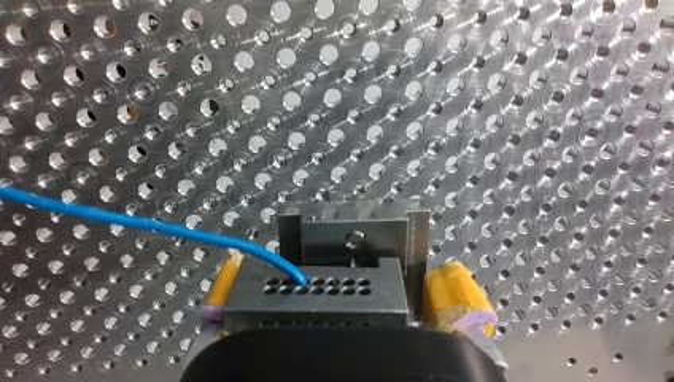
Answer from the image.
Query: what depth is the grey connector at x=318, y=280 at
A. 1 centimeter B. 11 centimeters C. 5 centimeters D. 3 centimeters
Result: B.
Query: Please tell me whether pixel x=569, y=311 or the metal holder at x=355, y=231 is farther from the camera.
A. pixel x=569, y=311 B. the metal holder at x=355, y=231
Result: A.
Query: Judge whether pixel x=328, y=225 lies more than 8.3 centimeters away from the camera.
A. Yes B. No
Result: A.
Query: Does pixel x=636, y=85 lie beyond 34 centimeters of the camera?
A. No B. Yes
Result: A.
Query: What is the distance between pixel x=174, y=312 and the metal holder at x=355, y=231, measured point to point?
A. 33 centimeters B. 11 centimeters C. 59 centimeters D. 19 centimeters
Result: D.
